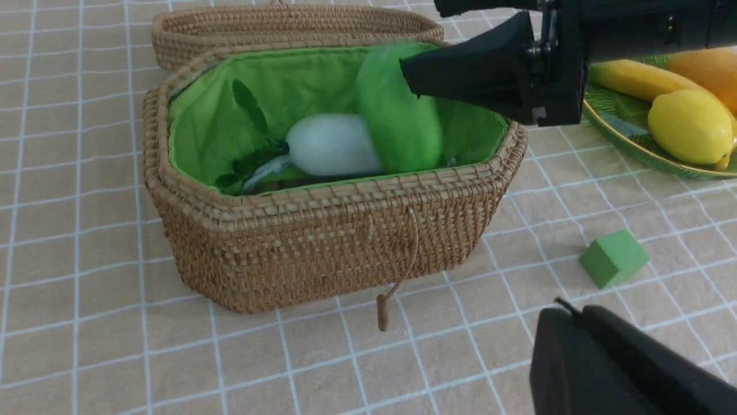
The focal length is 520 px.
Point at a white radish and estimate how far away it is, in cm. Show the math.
Pixel: (331, 143)
Opposite edges: (288, 146), (374, 143)
Apparent size = √((374 - 288)² + (146 - 143)²) = 86 px
Actual size ≈ 6.9 cm
Depth = focal length · actual size / apparent size = 520 · 6.9 / 86 = 41.7 cm
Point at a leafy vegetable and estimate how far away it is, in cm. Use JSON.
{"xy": [399, 115], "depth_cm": 38.3}
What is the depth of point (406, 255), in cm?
38.8
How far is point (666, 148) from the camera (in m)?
0.558
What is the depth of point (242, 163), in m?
0.441
